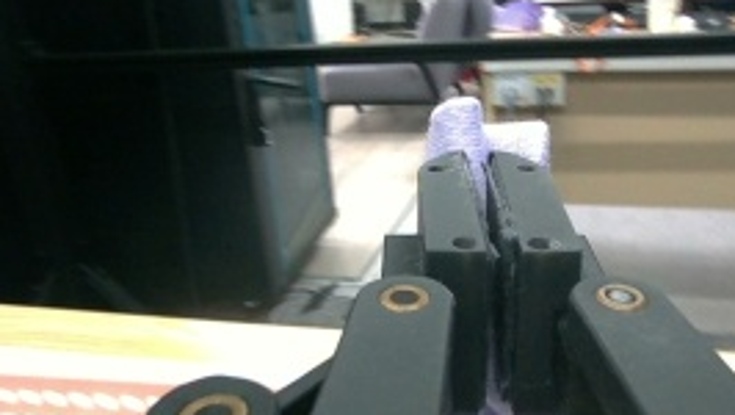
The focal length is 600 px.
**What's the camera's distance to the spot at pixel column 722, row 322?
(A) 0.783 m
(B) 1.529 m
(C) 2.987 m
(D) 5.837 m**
(B)

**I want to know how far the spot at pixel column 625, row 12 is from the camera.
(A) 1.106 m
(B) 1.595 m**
(B)

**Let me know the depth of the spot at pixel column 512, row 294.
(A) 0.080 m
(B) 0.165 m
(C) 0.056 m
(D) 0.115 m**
(A)

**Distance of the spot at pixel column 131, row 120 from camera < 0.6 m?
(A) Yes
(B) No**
(B)

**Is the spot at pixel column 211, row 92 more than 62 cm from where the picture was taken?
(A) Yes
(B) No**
(A)

